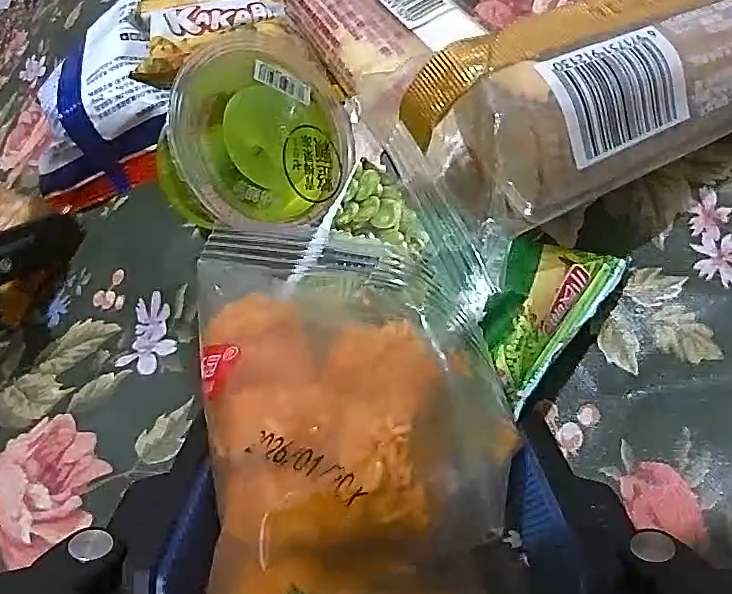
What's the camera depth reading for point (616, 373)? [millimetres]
about 121 mm
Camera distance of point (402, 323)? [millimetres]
about 100 mm
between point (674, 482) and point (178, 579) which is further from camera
point (674, 482)
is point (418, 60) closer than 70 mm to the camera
no
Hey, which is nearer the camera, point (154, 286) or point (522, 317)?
point (522, 317)
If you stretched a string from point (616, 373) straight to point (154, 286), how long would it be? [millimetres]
about 132 mm
